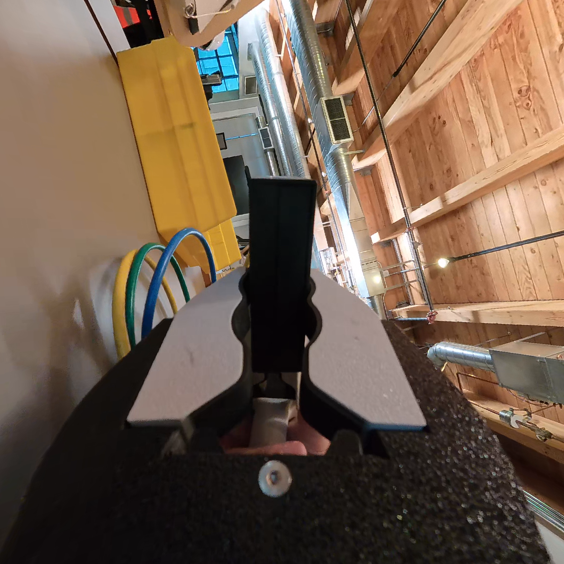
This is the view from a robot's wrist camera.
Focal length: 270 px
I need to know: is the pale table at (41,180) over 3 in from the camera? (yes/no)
Yes
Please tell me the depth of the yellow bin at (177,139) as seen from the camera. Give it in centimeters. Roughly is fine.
Around 36 cm
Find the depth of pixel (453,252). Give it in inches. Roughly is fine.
Around 135 in
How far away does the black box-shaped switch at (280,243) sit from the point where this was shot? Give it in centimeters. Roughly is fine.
Around 10 cm
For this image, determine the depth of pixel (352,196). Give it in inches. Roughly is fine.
Around 158 in
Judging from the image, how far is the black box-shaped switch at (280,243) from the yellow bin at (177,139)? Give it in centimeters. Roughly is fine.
Around 34 cm
